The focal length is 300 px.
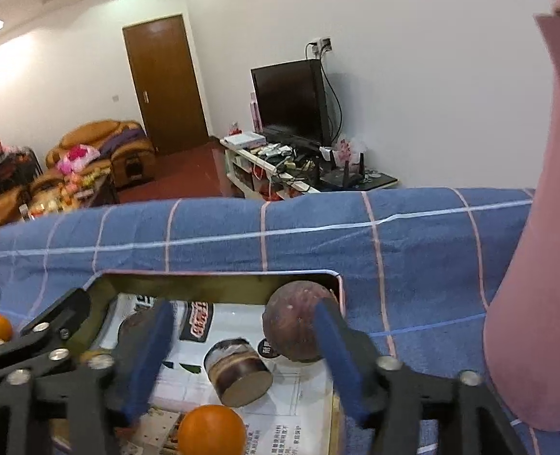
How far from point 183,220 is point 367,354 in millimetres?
228

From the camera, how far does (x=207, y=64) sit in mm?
3399

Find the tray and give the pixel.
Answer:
[338,426]

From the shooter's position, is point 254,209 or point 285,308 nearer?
point 285,308

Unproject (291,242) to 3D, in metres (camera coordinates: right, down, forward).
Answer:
(0.009, 0.012, 0.237)

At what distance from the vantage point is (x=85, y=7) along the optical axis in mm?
2662

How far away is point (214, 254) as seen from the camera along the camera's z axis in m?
0.247

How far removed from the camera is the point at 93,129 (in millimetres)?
3183

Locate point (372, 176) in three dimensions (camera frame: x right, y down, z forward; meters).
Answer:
(0.438, -0.237, 1.332)

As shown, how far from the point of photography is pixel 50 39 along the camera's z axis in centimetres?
259.6

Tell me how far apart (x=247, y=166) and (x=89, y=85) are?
3052 millimetres

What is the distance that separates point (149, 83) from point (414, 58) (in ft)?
12.532

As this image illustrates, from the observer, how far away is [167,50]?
138.00 inches

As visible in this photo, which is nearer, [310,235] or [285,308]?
[285,308]

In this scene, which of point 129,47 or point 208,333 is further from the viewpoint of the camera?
point 129,47

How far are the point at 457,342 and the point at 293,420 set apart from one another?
4.97 inches

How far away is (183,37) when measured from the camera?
3527 millimetres

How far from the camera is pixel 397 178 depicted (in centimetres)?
128.0
